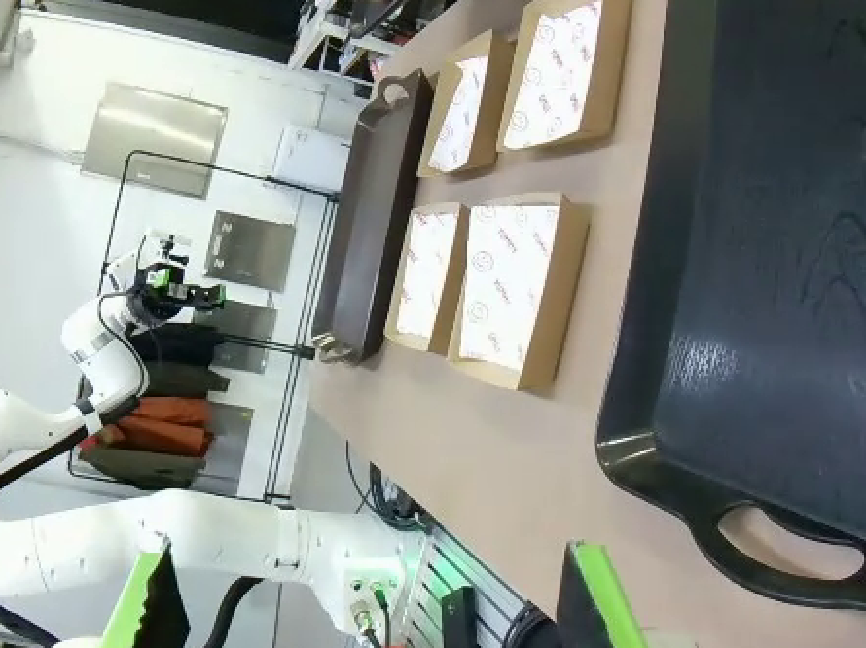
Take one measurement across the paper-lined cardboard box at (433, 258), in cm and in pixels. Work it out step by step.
Physical span ≈ 15.0 cm
Edge pixels: (414, 349), (446, 204)
Span in the image = √((446 - 414)² + (349 - 204)²) = 148 px
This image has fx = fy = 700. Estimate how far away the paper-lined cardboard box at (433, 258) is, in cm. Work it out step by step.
Depth = focal length × physical span / span in the image = 700 × 15.0 / 148 = 70.9 cm
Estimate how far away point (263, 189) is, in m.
4.199
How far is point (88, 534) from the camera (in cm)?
88.9
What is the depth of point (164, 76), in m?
3.934
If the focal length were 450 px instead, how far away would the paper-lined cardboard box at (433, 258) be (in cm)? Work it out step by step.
Depth = focal length × physical span / span in the image = 450 × 15.0 / 148 = 45.6 cm
